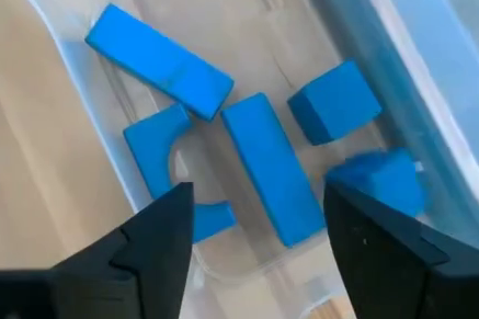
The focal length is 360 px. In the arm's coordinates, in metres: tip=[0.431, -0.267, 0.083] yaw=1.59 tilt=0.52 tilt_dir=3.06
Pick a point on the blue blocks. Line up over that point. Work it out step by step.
Blue blocks: at (262, 166)
Spot straight below the gripper: (239, 194)
Offset right in the image ≈ 0.009 m
Offset up in the image ≈ 0.014 m
Image right, in the arm's axes = (cos(yaw), sin(yaw)) = (cos(1.59), sin(1.59)) = (-0.019, 1.000)
Image up, in the arm's axes = (-sin(yaw), cos(yaw)) = (-1.000, -0.019)
Move = offset right × image right + offset up × image up = 0.009 × (-0.019, 1.000) + 0.014 × (-1.000, -0.019) = (-0.014, 0.009) m
Goal = tip + move = (0.431, -0.267) + (-0.014, 0.009) = (0.417, -0.258) m
Length of the move = √((-0.014)² + 0.009²) = 0.017 m
Lined up already (within 0.02 m)? 0.017 < 0.02, so yes
